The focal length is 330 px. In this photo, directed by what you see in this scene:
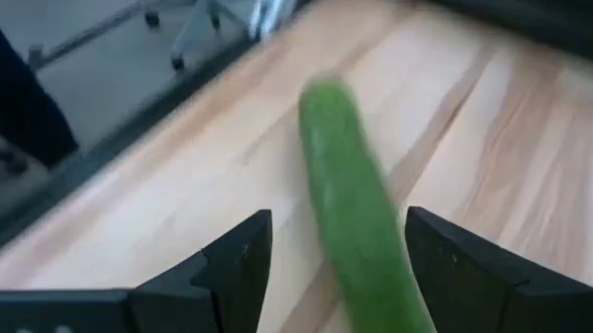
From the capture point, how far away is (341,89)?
17.6 centimetres

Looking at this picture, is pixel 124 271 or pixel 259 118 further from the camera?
pixel 259 118

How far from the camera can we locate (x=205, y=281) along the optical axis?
6.1 cm

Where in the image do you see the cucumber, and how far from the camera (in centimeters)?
(347, 211), 13.3 centimeters

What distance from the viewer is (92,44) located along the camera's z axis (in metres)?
1.544

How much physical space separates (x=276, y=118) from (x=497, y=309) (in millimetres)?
165

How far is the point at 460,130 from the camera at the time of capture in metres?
0.200

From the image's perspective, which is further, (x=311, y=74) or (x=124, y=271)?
(x=311, y=74)

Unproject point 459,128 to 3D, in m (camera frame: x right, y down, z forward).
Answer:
(0.102, -0.024, 0.200)

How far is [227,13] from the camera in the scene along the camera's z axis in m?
1.536

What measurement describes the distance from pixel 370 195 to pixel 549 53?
0.711 ft

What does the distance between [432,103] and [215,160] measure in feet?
0.473

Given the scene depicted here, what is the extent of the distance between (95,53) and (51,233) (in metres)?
1.654

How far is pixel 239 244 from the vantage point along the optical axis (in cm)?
7.8

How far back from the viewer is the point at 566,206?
169 mm

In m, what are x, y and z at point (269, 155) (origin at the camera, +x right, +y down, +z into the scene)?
(-0.015, -0.006, 0.191)

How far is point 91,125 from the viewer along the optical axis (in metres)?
1.268

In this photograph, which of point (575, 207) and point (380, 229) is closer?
point (380, 229)
